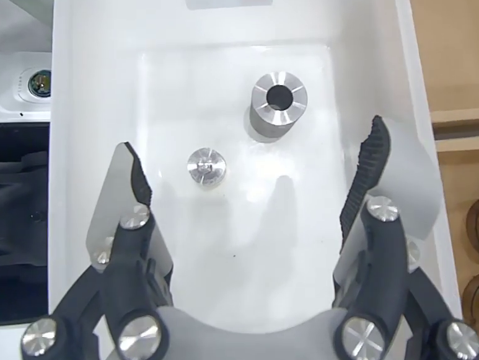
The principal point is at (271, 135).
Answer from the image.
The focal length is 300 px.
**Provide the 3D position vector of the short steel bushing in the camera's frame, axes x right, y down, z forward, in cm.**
(0.9, -1.7, 20.0)

